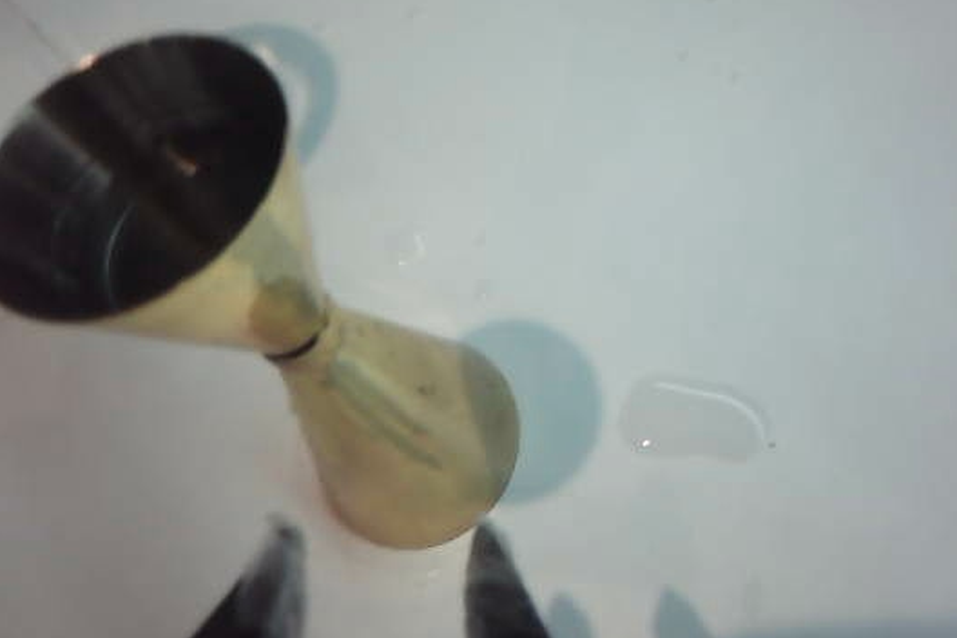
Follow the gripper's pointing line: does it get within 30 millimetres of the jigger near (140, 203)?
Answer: No
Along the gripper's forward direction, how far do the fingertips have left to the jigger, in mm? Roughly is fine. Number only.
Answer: 39
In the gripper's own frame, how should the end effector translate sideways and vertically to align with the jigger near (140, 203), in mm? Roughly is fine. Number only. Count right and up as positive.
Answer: [-39, 21]
